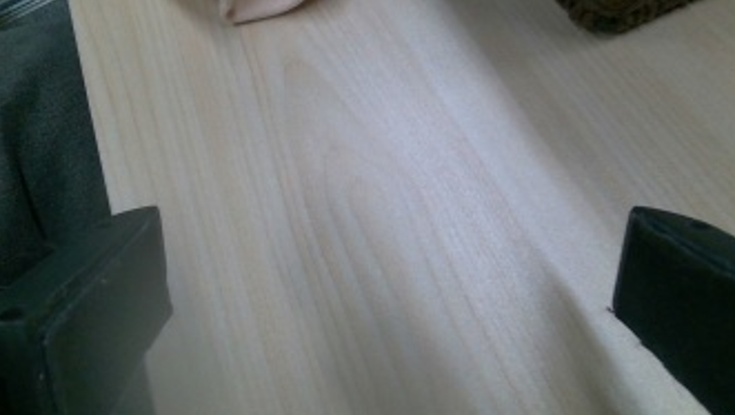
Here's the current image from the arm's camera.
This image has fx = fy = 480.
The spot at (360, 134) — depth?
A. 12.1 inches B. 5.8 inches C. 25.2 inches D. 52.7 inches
B
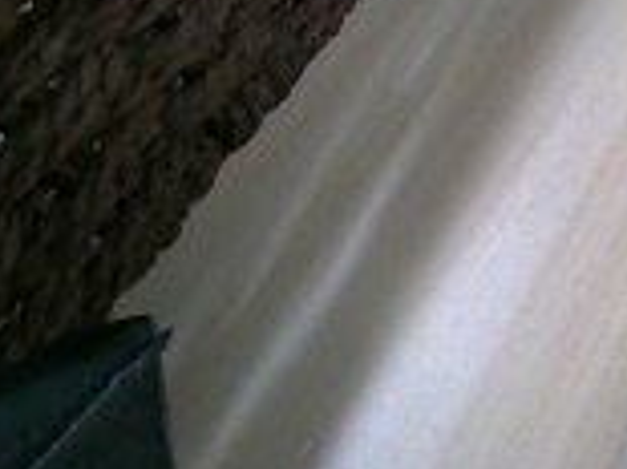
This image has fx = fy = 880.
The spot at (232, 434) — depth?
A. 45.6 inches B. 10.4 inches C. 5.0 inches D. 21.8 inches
C
